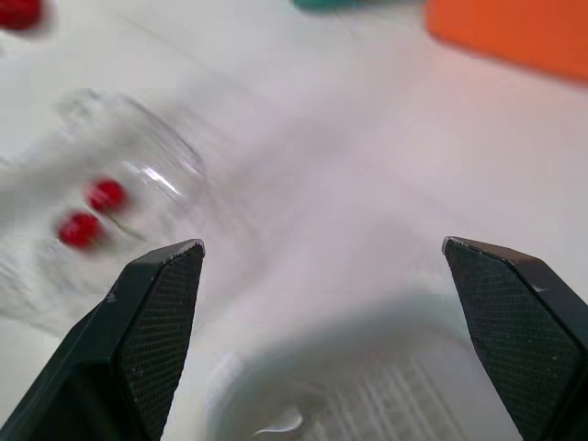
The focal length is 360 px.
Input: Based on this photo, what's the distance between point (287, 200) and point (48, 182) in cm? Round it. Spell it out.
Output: twenty-four centimetres
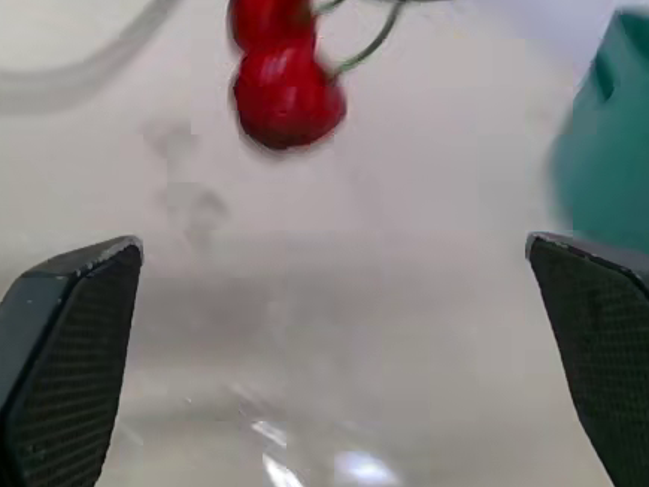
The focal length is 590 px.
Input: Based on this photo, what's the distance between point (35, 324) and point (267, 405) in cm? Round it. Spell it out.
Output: twenty-six centimetres
